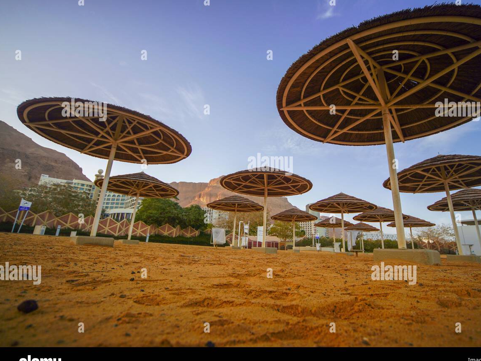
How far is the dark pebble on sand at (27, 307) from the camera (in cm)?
144.1
